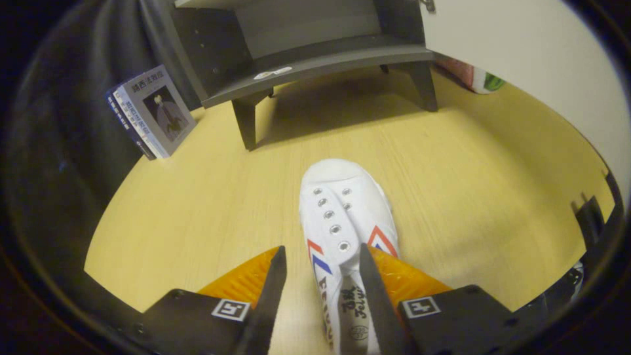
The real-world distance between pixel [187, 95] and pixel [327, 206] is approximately 85.6 cm.
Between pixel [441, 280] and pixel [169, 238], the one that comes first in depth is pixel [441, 280].
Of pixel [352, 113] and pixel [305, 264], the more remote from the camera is pixel [352, 113].
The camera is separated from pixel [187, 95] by 71.0 cm.
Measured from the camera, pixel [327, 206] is 18.3 cm away.
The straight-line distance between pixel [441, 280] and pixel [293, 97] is 51.0 cm.
